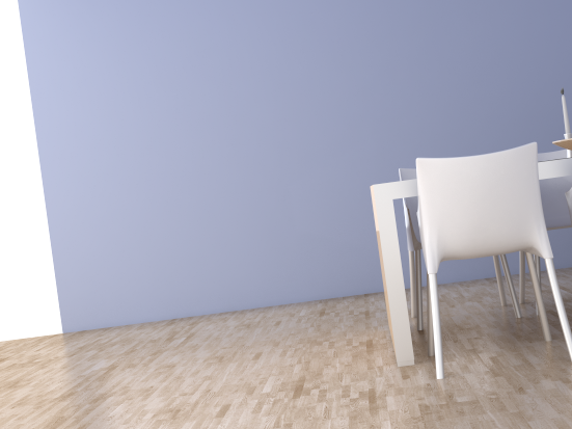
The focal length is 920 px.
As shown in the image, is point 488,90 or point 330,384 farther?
point 488,90

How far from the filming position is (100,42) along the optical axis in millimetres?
6405

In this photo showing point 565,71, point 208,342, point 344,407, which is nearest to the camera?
point 344,407

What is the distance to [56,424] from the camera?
343 cm

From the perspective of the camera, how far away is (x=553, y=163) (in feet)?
11.6

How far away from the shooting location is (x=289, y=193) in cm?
633

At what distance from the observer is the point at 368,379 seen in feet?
11.3

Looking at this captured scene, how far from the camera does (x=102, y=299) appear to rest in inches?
254

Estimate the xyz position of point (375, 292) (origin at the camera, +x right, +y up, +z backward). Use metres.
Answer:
(0.61, -0.53, -6.30)

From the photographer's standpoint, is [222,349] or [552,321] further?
[222,349]

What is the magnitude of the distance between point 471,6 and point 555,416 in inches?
164

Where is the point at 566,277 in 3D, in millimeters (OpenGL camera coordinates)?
(1734, -392, -5645)

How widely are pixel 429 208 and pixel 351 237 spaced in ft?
9.69

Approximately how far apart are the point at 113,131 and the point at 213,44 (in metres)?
0.92

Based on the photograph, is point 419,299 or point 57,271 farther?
point 57,271

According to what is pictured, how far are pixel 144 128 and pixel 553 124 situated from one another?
2799 mm

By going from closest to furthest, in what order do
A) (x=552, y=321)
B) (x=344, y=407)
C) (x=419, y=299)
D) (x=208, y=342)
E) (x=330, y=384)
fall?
(x=344, y=407) < (x=330, y=384) < (x=552, y=321) < (x=419, y=299) < (x=208, y=342)

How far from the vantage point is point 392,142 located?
626 centimetres

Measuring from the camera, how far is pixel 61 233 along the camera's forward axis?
6459 mm

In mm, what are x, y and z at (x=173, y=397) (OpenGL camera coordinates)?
(-437, -713, -3626)

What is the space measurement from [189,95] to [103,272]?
1367 millimetres

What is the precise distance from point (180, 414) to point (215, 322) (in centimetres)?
258

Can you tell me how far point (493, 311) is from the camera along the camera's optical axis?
15.4 ft
